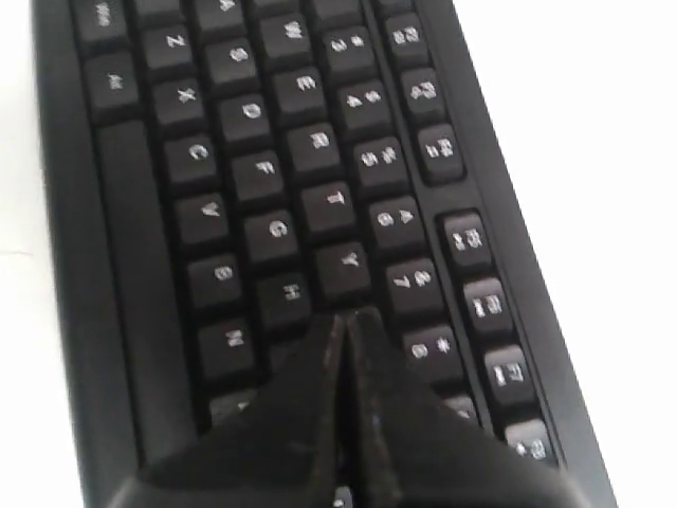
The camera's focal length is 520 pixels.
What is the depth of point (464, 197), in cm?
16.2
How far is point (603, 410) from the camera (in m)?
0.17
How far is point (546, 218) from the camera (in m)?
0.18
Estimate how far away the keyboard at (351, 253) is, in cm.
16.0
